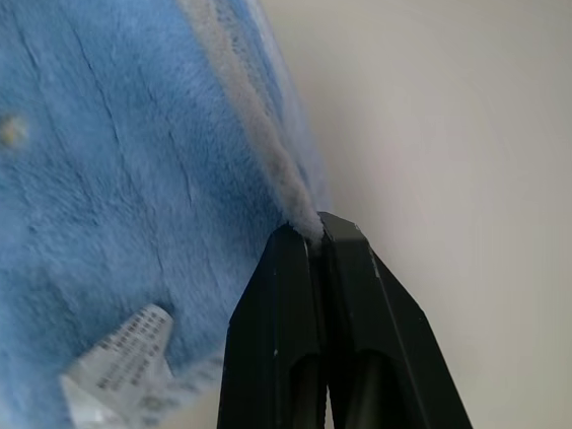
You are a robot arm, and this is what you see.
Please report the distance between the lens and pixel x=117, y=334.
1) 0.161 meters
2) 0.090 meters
2) 0.090 meters
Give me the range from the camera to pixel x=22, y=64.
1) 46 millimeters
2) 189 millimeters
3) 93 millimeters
3) 93 millimeters
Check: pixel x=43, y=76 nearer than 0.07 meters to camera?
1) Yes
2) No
2) No
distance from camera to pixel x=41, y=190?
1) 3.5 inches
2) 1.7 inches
1) 3.5 inches
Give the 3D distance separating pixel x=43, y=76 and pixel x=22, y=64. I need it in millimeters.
5 millimeters
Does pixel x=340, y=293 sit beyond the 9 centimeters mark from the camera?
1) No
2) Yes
1) No
